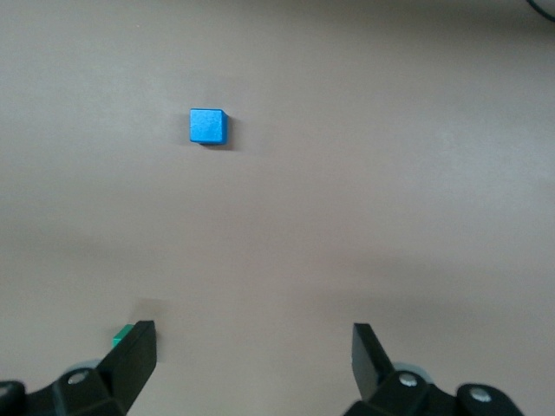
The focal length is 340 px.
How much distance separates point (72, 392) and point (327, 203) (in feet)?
1.621

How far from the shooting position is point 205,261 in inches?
22.90

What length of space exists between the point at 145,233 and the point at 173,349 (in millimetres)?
218

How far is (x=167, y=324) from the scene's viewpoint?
0.598m

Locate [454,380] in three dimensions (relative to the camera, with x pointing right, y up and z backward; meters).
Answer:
(0.320, -0.314, -0.607)

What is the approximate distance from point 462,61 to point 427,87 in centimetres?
6.9

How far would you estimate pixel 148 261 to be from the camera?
58.2 centimetres

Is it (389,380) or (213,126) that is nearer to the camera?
(389,380)

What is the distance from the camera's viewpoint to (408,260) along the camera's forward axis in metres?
0.578

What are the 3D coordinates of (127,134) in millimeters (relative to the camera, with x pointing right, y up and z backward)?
(-253, 124, -554)

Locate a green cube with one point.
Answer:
(122,334)

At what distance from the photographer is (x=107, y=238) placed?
578 millimetres

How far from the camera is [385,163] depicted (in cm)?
55.6

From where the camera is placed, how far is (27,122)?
0.553m

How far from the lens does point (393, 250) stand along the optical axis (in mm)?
576

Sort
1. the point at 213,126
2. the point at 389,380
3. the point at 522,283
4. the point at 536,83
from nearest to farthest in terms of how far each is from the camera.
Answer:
the point at 389,380, the point at 213,126, the point at 536,83, the point at 522,283

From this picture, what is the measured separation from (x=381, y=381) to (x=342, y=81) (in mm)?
507

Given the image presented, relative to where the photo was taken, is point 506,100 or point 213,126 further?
point 506,100
